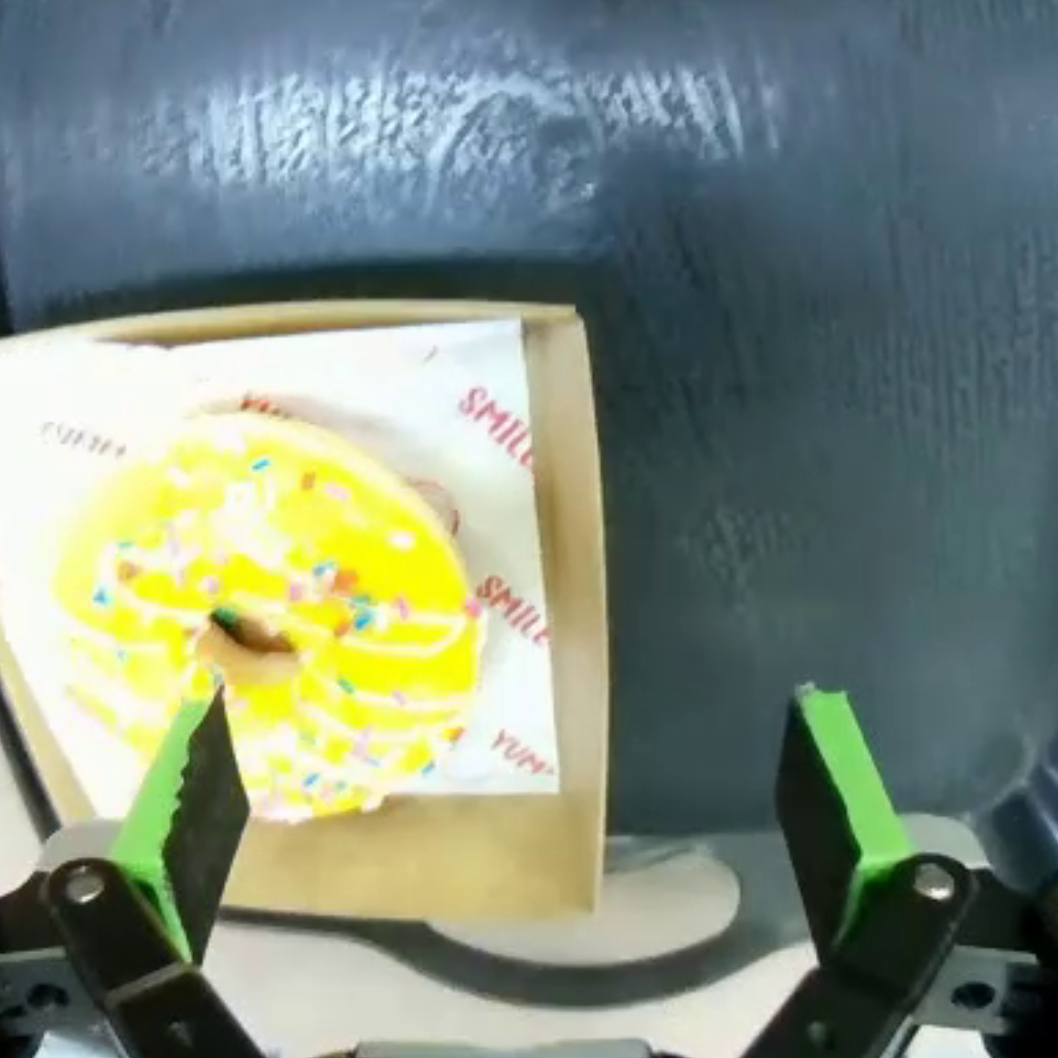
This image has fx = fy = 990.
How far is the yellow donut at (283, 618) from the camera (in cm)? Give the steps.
Real size ≈ 8.3 cm
Opposite edges: (78, 518), (467, 708)
Apparent size = sqrt((467 - 78)^2 + (708 - 518)^2) = 433 px
Distance from the camera = focal length * real size / apparent size = 990 * 8.3 / 433 = 19.0 cm
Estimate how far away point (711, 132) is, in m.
0.18
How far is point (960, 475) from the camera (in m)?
0.20
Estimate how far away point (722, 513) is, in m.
0.21
